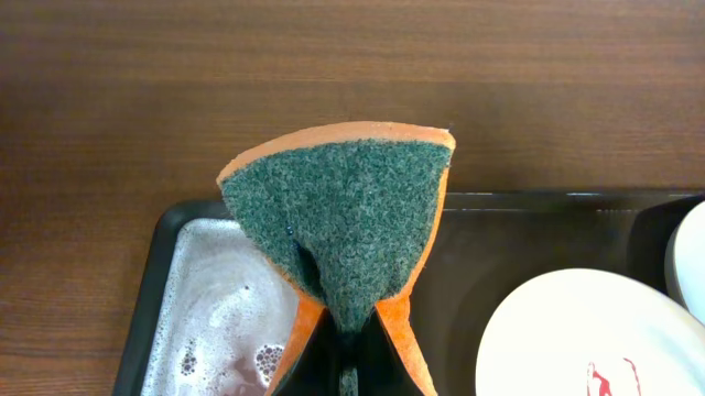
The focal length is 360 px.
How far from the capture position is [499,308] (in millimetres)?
282

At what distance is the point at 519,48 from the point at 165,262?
440 mm

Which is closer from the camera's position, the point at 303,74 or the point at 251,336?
the point at 251,336

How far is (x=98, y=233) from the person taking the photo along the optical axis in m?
0.305

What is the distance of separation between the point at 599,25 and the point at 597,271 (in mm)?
338

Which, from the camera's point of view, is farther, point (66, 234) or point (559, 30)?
point (559, 30)

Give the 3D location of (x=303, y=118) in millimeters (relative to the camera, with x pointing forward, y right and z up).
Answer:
(366, -51, 83)

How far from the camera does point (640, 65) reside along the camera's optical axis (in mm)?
425

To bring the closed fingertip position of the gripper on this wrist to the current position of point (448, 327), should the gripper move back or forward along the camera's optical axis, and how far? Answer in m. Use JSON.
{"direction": "forward", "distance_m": 0.190}

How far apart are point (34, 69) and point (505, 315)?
51.9 centimetres

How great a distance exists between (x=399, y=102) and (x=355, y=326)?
12.87 inches

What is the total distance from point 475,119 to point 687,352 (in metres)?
0.259

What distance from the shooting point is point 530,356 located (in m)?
0.273

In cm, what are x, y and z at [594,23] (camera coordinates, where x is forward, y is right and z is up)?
(45.2, 30.7, 22.4)

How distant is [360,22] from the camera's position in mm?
427

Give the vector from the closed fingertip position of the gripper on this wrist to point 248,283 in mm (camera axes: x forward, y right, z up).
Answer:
(185, -82, -33)

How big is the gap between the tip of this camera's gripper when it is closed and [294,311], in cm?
19.2

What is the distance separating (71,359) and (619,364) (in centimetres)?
41.2

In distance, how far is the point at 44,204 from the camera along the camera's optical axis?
0.313 metres

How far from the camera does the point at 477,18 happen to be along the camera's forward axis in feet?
1.451

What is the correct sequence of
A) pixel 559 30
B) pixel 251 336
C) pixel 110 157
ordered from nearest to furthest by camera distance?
pixel 251 336 → pixel 110 157 → pixel 559 30

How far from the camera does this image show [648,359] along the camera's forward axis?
0.877ft

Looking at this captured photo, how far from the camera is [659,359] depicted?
0.875ft

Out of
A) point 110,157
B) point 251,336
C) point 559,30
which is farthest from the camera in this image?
point 559,30

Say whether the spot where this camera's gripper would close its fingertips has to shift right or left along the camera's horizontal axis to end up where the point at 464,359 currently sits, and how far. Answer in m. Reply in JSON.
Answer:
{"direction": "right", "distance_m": 0.087}

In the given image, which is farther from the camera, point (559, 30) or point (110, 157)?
point (559, 30)

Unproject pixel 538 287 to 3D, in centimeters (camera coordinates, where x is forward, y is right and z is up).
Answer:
(29.2, 15.1, -7.3)
